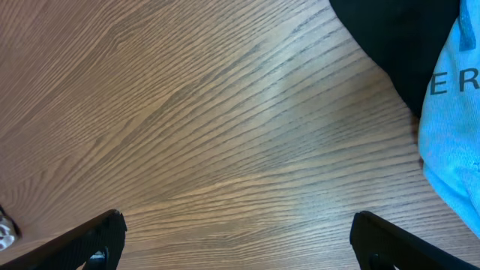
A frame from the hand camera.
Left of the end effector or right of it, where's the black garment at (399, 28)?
right
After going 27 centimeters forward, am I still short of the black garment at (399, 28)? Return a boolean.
False
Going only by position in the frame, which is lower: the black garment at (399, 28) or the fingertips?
The fingertips
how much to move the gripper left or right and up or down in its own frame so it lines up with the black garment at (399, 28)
Right: 11.5 centimeters, up: 6.8 centimeters
